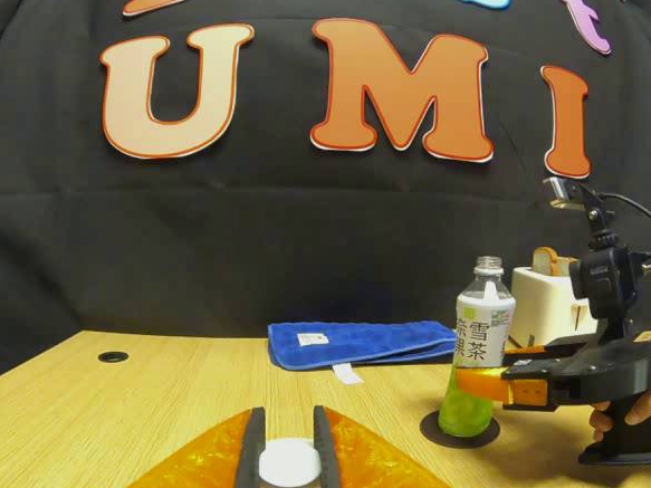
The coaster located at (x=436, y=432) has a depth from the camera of 352 millimeters.
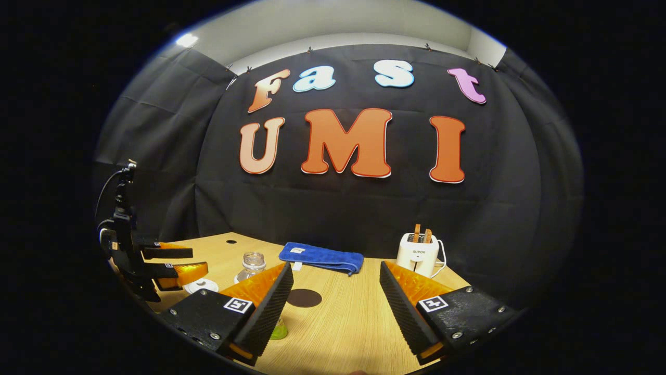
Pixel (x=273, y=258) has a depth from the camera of 550 millimeters.
